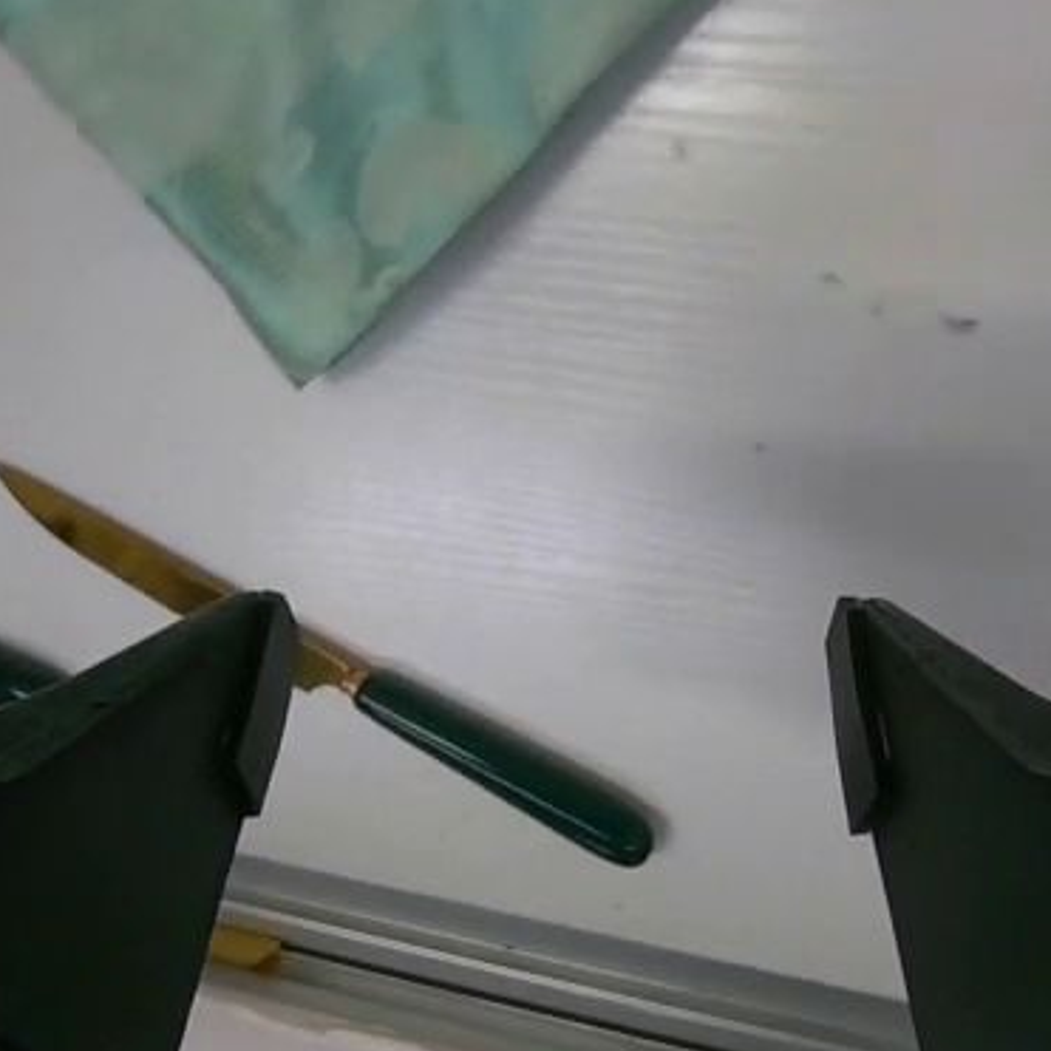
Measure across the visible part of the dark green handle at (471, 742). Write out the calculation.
True span ≈ 8.0 cm
Endpoints: (365, 678), (649, 849)
Span in pixels = √((649 - 365)² + (849 - 678)²) = 332 px
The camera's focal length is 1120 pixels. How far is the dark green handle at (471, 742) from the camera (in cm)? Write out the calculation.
Depth = focal length · true span / span in pixels = 1120 · 8.0 / 332 = 27.0 cm
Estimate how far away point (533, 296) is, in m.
0.24
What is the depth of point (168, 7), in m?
0.23
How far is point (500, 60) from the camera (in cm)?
21.9
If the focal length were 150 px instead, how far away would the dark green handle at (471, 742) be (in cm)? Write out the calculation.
Depth = focal length · true span / span in pixels = 150 · 8.0 / 332 = 3.6 cm
